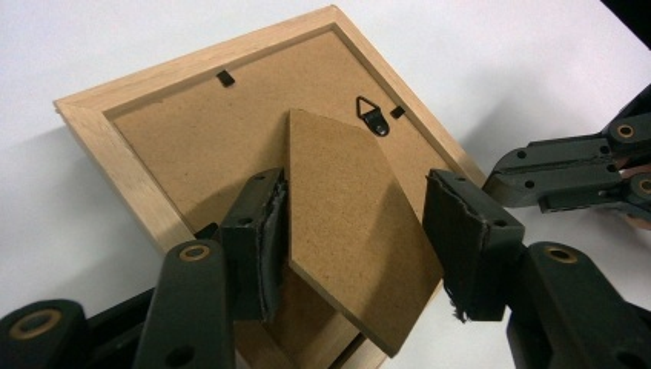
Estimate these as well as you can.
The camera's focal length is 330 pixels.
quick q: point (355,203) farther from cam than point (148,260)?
No

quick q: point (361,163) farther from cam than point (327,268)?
Yes

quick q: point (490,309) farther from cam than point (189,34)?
No

